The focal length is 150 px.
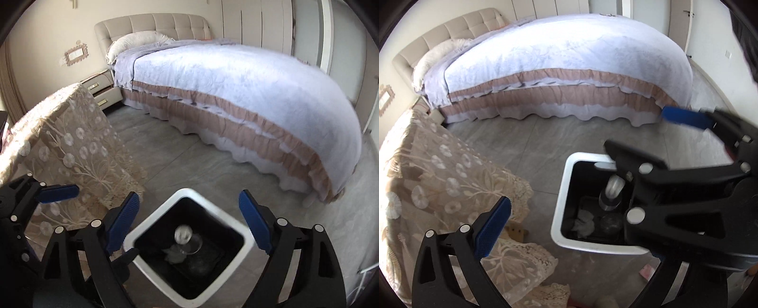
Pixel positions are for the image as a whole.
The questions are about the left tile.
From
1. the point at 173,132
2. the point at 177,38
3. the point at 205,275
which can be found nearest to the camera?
the point at 205,275

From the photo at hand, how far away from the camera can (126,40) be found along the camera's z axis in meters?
1.031

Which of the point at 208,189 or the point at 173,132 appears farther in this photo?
the point at 173,132

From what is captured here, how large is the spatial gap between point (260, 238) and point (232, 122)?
0.579 metres

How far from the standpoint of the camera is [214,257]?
1.349 ft

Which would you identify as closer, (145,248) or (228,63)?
(145,248)

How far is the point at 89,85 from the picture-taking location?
0.998 m

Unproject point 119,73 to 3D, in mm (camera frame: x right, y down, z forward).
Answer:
(-605, -720, 1011)

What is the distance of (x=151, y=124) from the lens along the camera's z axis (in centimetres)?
104.7

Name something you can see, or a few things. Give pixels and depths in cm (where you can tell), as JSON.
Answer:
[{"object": "clear cup", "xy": [193, 244]}, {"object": "white bin", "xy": [152, 227], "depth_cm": 28.1}, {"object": "bed", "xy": [237, 87], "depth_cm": 47.8}]

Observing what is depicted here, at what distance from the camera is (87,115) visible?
26.6cm

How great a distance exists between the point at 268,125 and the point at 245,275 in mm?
550

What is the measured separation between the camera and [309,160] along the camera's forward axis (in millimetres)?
386

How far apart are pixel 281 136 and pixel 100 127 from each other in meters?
0.590

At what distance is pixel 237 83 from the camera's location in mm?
469

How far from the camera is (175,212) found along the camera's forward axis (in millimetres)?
333

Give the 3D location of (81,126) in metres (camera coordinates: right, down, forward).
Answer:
(-0.207, -0.057, 0.221)

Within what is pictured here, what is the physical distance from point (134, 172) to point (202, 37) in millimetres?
2433
